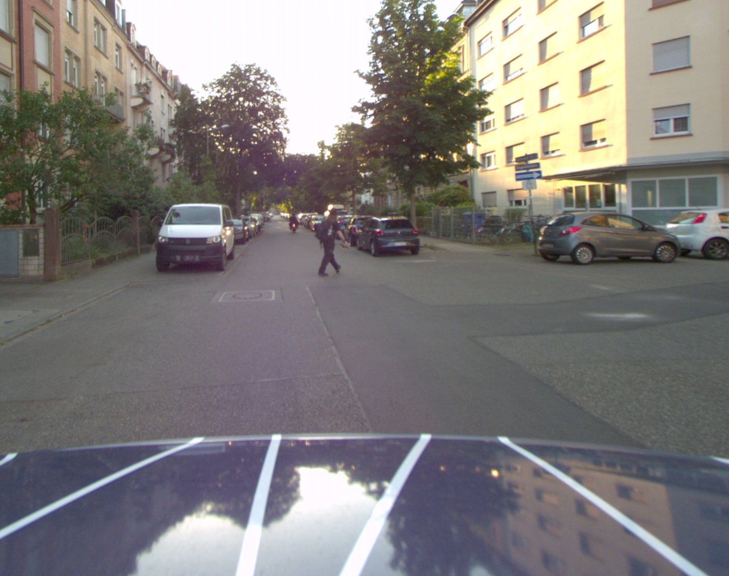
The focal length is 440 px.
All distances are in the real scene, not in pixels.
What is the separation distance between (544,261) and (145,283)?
11.9 metres

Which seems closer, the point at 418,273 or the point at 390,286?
the point at 390,286

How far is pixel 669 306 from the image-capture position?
8874mm

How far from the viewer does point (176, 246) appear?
36.7ft

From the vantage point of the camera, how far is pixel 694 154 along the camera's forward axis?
804 inches

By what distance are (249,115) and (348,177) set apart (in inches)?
479

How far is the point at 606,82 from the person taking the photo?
73.0 ft

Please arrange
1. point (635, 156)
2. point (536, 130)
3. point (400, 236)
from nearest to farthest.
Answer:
point (400, 236)
point (635, 156)
point (536, 130)

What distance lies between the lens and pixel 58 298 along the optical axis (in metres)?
8.15

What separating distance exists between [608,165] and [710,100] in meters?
4.20

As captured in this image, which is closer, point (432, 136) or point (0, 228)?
point (0, 228)

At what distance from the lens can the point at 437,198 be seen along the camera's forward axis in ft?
112

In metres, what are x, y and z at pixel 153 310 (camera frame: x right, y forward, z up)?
(-3.78, 7.47, -0.43)

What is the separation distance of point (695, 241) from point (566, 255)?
428 centimetres

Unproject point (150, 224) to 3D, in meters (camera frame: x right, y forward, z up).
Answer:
(-10.23, 19.26, 2.89)

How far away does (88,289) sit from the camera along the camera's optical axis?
9282mm

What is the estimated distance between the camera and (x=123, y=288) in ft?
31.8

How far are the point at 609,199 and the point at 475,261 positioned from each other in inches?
632

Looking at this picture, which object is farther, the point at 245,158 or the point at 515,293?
the point at 245,158

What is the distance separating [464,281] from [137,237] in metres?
11.7

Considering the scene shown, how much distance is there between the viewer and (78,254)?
11.0 m

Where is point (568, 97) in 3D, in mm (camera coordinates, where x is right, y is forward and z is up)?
(10548, 24731, 10214)

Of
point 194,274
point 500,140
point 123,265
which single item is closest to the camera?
point 194,274
